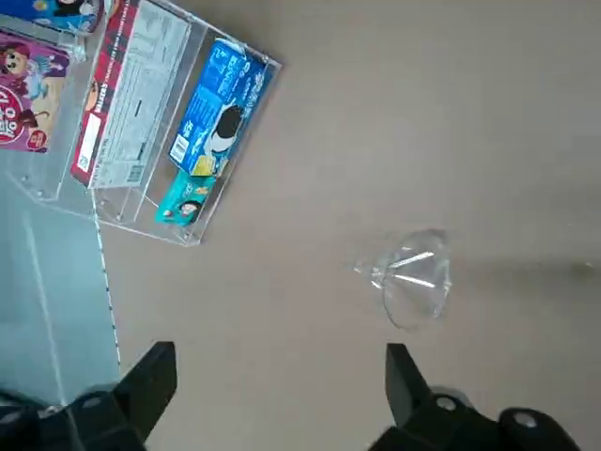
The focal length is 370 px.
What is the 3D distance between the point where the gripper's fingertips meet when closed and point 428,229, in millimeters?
338

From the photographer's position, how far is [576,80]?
364 millimetres

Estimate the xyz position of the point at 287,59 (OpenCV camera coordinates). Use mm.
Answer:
(-20, -235, 499)

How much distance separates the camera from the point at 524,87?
0.384 meters

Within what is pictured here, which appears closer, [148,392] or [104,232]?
[148,392]

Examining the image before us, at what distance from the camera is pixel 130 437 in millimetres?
77

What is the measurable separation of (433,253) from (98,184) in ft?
1.455

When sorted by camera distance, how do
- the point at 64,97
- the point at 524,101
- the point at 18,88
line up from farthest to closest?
1. the point at 64,97
2. the point at 18,88
3. the point at 524,101

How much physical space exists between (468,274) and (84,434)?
43.1cm

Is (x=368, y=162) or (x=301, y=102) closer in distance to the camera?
(x=368, y=162)

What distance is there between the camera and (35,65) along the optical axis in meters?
0.430

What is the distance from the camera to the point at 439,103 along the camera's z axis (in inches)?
16.63

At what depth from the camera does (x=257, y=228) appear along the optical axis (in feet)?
1.833

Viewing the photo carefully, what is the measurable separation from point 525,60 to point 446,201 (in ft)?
0.546

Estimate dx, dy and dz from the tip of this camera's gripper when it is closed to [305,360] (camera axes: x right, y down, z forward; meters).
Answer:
(0.014, 0.146, 0.396)

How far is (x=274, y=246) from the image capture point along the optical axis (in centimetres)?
55.0

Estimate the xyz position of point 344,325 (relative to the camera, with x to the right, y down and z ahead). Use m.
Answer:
(0.059, 0.134, 0.516)

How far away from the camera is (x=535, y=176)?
0.390m

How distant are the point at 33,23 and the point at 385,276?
50.8cm

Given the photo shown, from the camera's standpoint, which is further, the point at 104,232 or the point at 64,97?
the point at 104,232

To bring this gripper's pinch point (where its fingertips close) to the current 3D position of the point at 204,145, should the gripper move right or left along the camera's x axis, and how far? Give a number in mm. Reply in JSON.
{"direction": "left", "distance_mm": 126}

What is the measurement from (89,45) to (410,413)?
51.8cm

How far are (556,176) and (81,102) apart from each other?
22.14 inches

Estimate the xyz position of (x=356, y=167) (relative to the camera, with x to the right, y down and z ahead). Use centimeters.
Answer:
(7.1, -8.2, 47.7)

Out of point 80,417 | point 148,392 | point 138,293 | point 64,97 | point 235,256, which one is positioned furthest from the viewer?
point 138,293

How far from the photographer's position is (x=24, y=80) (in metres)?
0.431

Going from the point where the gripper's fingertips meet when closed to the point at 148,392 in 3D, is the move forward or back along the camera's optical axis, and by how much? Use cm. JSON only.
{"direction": "back", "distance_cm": 3.9}
